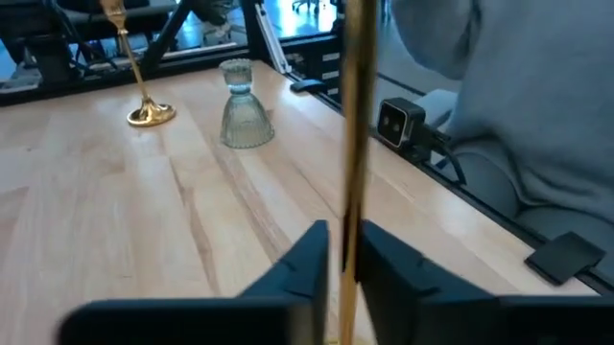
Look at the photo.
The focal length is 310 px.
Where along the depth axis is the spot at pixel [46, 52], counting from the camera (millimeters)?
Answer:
The depth is 508 mm.
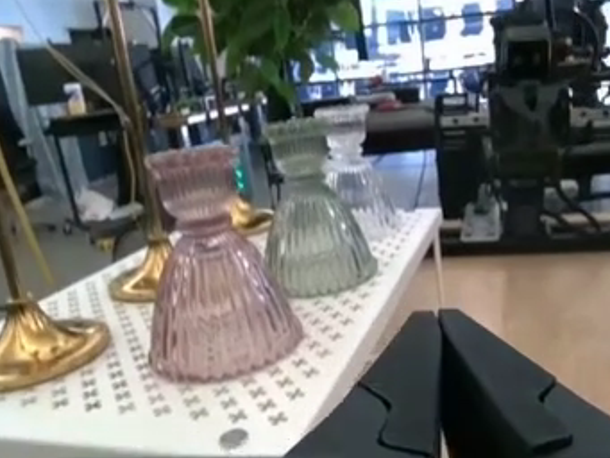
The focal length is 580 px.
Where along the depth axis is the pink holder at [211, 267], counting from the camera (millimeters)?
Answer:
The depth is 248 mm.
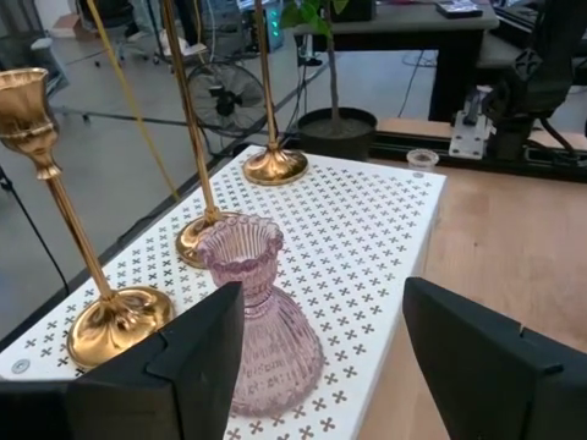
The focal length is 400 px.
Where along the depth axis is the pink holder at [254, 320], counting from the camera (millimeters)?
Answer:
The depth is 190 mm.
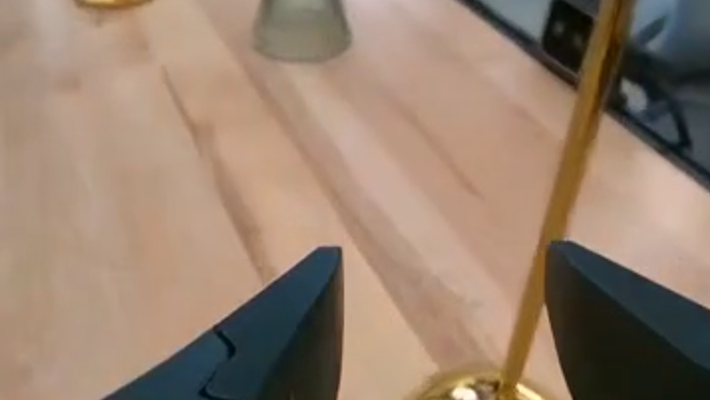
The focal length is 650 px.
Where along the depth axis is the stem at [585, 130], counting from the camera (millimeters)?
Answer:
The depth is 123 mm.
